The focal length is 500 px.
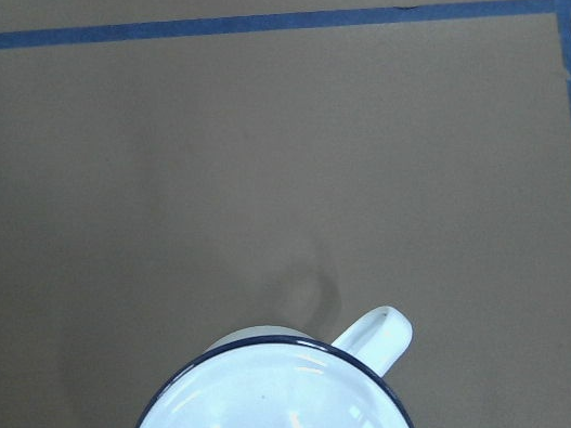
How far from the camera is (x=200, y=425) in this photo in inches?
6.72

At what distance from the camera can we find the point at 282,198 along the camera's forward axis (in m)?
0.289

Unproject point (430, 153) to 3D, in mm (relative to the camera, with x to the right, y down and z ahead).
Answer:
(84, -35, 297)

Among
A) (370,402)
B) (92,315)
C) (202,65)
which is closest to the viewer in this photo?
(370,402)

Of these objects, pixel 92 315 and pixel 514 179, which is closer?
pixel 92 315

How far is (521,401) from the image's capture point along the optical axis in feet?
0.932

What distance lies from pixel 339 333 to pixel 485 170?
127mm

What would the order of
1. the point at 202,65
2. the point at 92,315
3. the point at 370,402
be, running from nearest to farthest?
the point at 370,402, the point at 92,315, the point at 202,65

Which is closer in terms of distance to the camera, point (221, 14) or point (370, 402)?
point (370, 402)

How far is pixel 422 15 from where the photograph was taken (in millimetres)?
306

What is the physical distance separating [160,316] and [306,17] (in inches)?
7.57

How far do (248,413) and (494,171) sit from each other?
8.15 inches

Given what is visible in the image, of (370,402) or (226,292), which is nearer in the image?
(370,402)

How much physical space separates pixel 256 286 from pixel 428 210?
0.355 ft

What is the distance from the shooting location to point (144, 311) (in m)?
0.276

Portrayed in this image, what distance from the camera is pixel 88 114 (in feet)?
0.942

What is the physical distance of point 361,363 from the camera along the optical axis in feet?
0.599

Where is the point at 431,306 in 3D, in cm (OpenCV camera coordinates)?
(8.3, 5.2, 28.7)

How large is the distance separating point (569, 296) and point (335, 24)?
20.8 cm

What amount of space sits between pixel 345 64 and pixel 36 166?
0.186m

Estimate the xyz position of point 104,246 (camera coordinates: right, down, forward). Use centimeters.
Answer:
(-10.1, 1.8, 27.9)

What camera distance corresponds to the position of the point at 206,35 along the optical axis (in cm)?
29.7

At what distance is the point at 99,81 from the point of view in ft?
0.950
